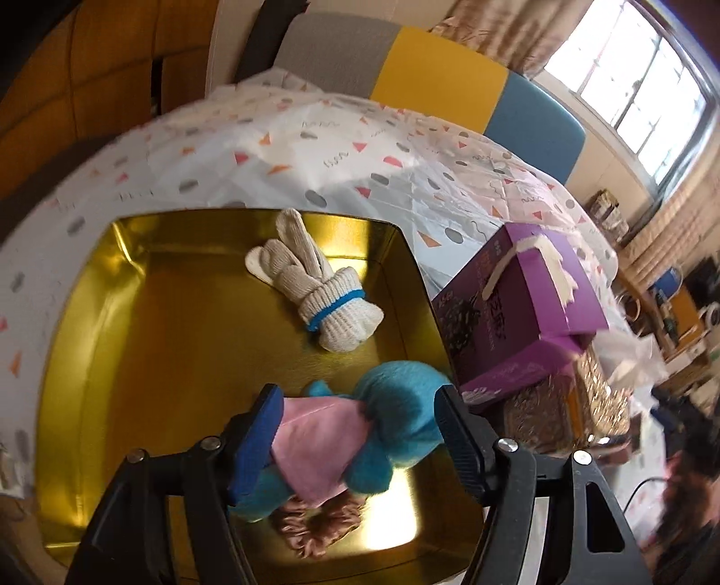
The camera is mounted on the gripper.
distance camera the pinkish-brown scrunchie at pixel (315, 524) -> 13.2 centimetres
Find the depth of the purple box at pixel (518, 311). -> 14.9 centimetres
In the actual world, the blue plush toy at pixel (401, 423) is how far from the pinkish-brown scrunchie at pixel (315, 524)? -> 8.7 centimetres
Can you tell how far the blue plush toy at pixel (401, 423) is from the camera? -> 13.4 centimetres
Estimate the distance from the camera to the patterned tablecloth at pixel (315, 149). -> 36.7 centimetres
